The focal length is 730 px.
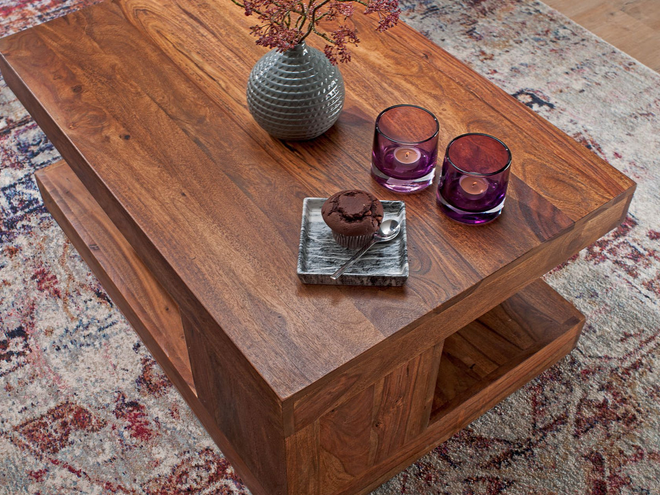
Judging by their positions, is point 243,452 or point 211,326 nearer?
point 211,326

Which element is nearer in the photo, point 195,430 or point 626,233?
point 195,430

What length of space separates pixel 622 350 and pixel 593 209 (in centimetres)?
49

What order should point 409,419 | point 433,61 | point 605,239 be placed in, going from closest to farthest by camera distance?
point 409,419, point 433,61, point 605,239

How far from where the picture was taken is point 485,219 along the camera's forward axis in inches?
42.4

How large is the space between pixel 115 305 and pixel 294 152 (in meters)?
0.58

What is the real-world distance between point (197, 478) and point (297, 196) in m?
0.53

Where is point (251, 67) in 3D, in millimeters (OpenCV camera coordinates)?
(-147, -337, 1362)

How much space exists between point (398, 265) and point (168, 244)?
1.08ft

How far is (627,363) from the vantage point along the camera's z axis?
4.72 feet

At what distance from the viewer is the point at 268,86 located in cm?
116

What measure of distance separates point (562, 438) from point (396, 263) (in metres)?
0.56

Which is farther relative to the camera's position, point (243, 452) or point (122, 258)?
point (122, 258)

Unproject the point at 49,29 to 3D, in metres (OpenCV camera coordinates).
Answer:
(-0.56, -0.44, 1.46)

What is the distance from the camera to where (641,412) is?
136 cm

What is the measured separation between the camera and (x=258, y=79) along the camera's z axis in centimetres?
117

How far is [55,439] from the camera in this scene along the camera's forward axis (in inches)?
51.8

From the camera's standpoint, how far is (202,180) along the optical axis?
114cm

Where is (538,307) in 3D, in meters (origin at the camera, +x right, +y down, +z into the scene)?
(0.40, 0.12, 1.41)

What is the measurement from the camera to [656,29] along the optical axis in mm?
2290

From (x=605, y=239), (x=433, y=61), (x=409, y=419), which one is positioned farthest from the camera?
(x=605, y=239)

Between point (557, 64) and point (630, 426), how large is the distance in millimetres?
1171

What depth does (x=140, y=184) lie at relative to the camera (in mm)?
1138
